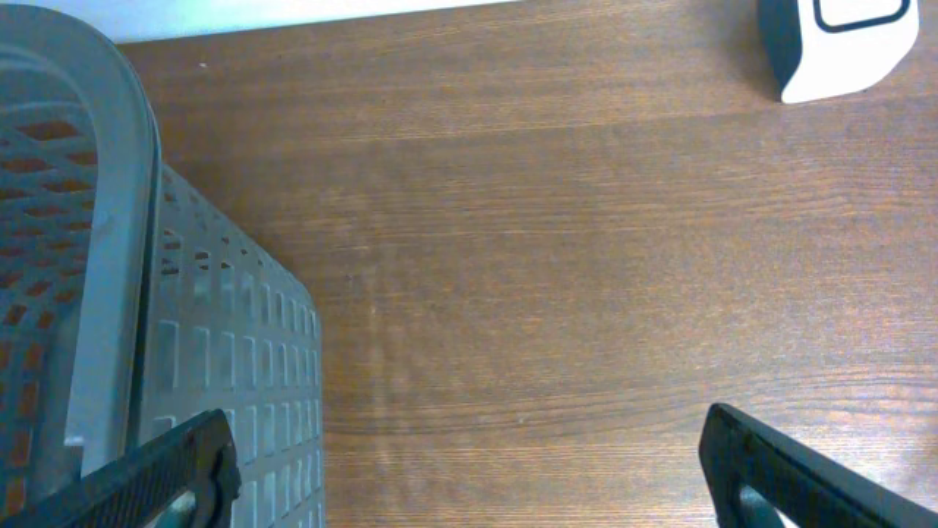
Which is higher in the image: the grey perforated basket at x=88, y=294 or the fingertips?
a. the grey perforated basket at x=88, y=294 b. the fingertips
a

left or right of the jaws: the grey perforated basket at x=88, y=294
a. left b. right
a

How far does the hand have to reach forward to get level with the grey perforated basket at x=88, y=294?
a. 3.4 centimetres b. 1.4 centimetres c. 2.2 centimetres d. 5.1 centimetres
d

